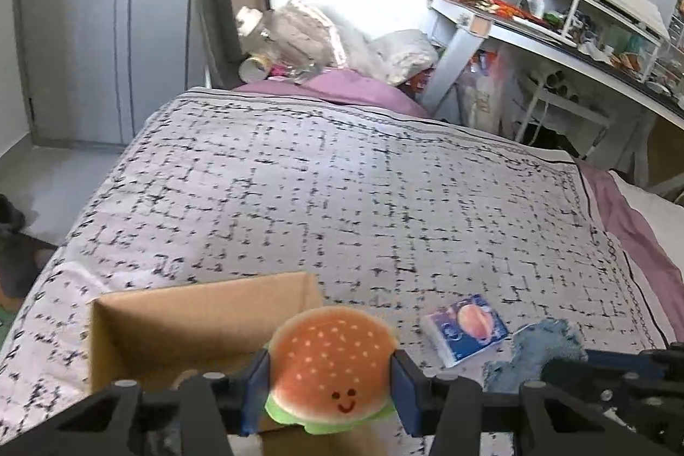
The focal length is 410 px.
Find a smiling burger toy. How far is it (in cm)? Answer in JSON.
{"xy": [328, 354], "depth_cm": 13.9}
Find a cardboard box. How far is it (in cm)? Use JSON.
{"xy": [147, 336], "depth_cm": 26.7}
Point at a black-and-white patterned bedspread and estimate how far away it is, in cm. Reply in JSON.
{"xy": [407, 214], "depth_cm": 49.8}
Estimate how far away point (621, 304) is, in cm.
43.6
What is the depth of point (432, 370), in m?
0.337
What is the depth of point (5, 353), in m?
0.264
